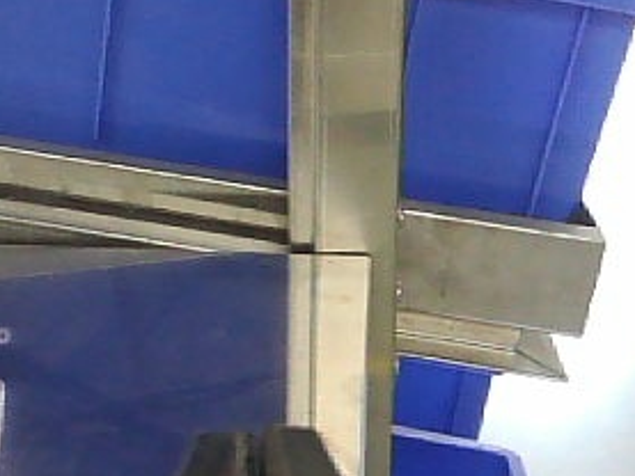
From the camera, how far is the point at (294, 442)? The point at (294, 442) sits about 11.8 centimetres away.
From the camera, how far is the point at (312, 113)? The point at (312, 113) sits about 63.6 centimetres away.
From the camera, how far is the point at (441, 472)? The point at (441, 472) sits about 139.2 centimetres away.
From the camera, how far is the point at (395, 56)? The point at (395, 56) sits about 61.6 centimetres away.
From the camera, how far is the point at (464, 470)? The point at (464, 470) sits about 139.9 centimetres away.
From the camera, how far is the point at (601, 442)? The point at (601, 442) sits about 208.6 centimetres away.
